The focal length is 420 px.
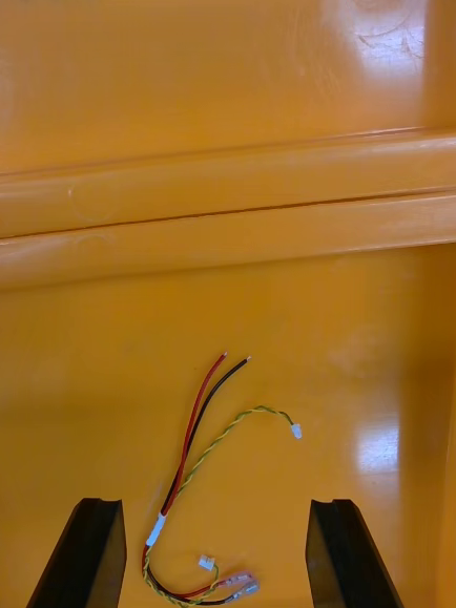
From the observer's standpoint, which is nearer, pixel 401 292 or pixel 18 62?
pixel 18 62

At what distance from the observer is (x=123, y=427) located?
21.2 centimetres

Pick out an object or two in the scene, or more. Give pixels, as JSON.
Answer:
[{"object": "cable", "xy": [181, 464]}]

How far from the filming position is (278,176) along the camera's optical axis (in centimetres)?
11.6

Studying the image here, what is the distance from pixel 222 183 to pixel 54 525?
0.715 ft

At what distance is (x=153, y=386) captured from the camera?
20.5 centimetres

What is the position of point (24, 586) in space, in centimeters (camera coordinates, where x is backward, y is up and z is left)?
(-24.2, -17.1, 12.3)

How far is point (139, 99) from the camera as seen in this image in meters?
0.17

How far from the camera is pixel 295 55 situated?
0.17 metres

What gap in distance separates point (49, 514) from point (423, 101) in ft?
0.91

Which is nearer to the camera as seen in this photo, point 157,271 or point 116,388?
point 157,271

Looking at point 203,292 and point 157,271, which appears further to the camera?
point 203,292

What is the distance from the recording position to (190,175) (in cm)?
11.5

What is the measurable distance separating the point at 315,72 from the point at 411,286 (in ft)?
0.34

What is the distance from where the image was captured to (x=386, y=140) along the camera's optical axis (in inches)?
4.68

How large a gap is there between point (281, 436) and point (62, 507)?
0.13m

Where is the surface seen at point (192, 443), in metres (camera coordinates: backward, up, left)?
(-0.217, -0.074, 0.019)

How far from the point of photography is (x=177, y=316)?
195 mm
